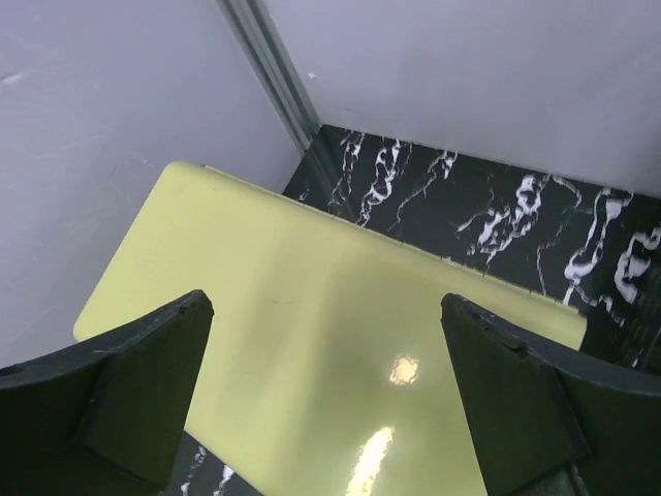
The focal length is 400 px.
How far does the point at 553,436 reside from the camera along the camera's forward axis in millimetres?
78

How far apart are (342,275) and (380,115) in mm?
308

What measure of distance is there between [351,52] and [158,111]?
0.19 m

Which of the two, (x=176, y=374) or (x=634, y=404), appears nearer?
(x=634, y=404)

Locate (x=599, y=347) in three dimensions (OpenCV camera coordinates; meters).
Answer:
(0.228, 0.082, 0.340)

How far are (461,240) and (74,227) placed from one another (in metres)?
0.35

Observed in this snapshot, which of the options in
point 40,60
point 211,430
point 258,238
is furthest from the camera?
point 40,60

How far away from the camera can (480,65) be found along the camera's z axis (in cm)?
34.1

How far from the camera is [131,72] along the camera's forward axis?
322mm

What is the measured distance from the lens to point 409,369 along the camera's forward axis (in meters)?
0.19

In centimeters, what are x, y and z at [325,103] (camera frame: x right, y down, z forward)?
(-0.8, -18.3, 49.8)

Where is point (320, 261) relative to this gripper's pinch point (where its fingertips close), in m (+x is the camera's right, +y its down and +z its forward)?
(-0.004, -0.014, 0.074)

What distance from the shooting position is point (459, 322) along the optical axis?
13.4cm

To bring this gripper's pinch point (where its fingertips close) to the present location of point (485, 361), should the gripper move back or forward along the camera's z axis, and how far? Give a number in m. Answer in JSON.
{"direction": "back", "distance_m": 0.039}

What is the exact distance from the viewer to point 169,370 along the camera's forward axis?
113 mm

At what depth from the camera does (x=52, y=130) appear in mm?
286

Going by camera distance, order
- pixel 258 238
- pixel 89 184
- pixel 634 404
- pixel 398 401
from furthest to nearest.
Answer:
pixel 89 184 > pixel 258 238 > pixel 398 401 > pixel 634 404

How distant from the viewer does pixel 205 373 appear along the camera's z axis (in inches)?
8.86

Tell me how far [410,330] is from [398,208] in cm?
27.5

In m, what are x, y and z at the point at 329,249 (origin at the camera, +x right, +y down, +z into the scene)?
(-0.001, -0.001, 0.223)

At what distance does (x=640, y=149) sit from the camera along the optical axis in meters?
0.34

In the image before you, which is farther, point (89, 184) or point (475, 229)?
point (475, 229)

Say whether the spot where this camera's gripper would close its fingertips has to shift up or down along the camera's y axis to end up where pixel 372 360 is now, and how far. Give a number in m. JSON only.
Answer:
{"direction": "down", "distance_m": 0.033}

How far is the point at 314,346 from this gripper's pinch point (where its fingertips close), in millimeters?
66

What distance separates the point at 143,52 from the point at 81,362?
1.056ft

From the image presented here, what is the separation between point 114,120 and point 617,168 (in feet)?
1.47
